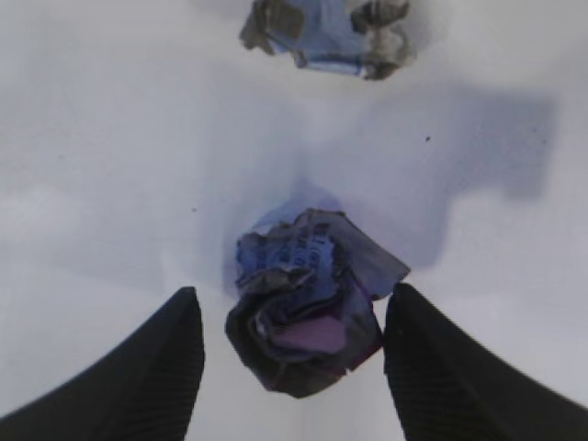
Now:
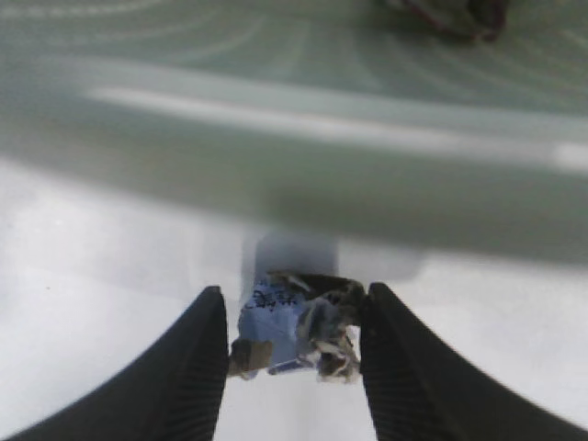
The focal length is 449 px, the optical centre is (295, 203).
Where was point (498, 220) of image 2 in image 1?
out of view
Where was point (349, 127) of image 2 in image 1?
out of view
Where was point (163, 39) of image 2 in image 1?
out of view
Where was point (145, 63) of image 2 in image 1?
out of view
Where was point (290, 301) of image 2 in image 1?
out of view
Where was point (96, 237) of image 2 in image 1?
out of view
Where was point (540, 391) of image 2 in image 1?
out of view
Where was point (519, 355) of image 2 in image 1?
out of view
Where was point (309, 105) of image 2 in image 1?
out of view
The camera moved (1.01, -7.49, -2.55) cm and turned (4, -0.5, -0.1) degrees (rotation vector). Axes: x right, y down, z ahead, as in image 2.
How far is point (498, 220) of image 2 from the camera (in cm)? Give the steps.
In image 1: out of view, so can't triangulate
Depth ~ 12.7 cm
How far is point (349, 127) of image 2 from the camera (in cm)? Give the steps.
In image 1: out of view, so can't triangulate
Depth ~ 12.1 cm
